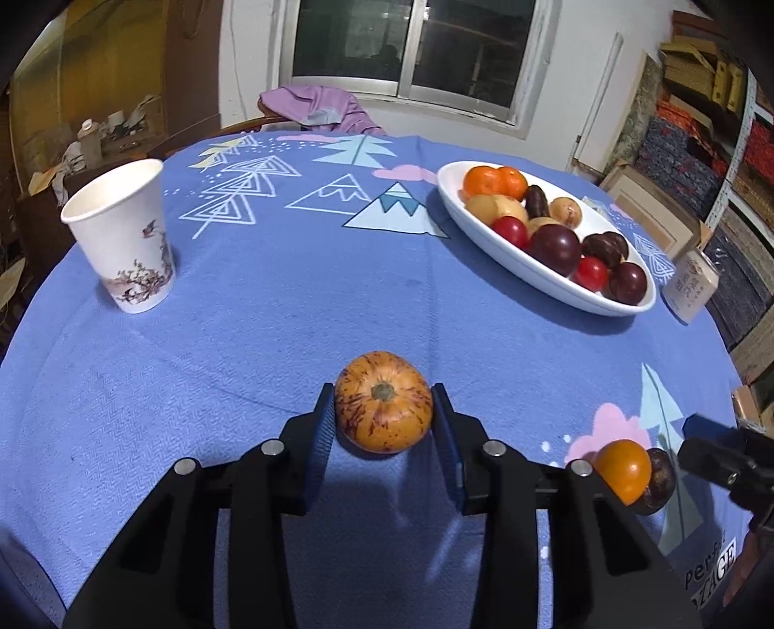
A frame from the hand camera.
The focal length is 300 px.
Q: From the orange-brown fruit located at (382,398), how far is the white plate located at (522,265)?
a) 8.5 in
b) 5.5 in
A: b) 5.5 in
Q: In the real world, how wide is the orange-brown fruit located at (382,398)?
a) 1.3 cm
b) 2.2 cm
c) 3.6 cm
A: c) 3.6 cm
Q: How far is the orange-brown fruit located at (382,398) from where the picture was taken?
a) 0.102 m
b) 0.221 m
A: a) 0.102 m
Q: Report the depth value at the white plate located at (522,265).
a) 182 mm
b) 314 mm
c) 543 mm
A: a) 182 mm
